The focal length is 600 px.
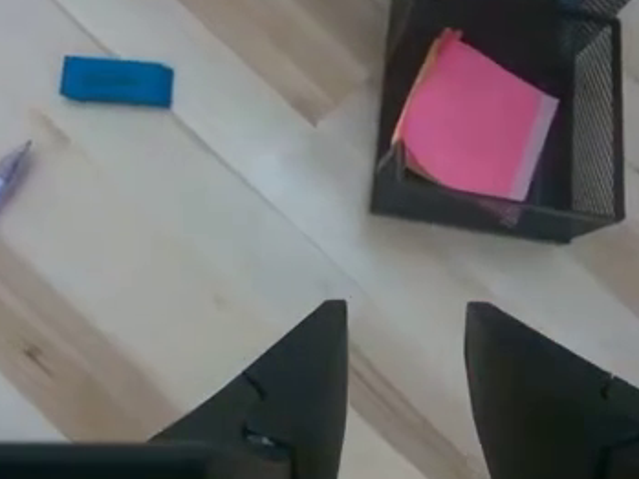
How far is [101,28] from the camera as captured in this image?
29.7cm

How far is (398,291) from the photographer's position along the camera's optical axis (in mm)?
285

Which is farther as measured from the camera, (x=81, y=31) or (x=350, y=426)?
(x=81, y=31)

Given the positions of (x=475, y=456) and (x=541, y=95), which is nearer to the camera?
(x=475, y=456)

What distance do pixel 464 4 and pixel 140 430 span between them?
0.244 meters

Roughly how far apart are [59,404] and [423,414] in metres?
0.159

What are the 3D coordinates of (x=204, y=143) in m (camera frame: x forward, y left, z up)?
(0.290, 0.055, 0.047)

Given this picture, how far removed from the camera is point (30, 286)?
0.880 ft

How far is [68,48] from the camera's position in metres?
0.293

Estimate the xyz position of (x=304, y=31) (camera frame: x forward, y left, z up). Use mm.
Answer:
(308, 7, 109)

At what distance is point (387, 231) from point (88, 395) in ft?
0.501

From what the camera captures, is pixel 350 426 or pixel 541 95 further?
pixel 541 95

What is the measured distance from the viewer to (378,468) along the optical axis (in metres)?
0.268

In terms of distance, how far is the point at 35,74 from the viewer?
0.945 ft

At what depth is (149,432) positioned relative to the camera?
0.857 feet

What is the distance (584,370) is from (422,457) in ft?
0.695

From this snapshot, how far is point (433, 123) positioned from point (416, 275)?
0.243 feet

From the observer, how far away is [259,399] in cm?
6.9

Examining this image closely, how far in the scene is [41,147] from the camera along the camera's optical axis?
0.923 ft

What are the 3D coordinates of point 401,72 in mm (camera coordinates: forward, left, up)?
(299, -42, 85)

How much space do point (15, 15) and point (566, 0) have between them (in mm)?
273
